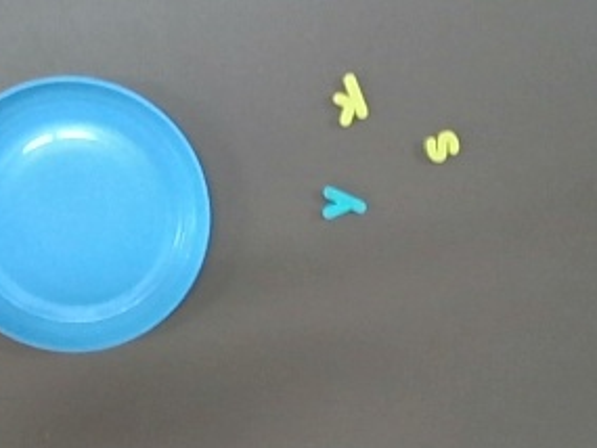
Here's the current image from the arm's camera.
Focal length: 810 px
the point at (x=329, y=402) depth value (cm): 64.9
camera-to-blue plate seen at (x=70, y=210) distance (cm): 58.0
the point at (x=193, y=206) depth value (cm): 58.4
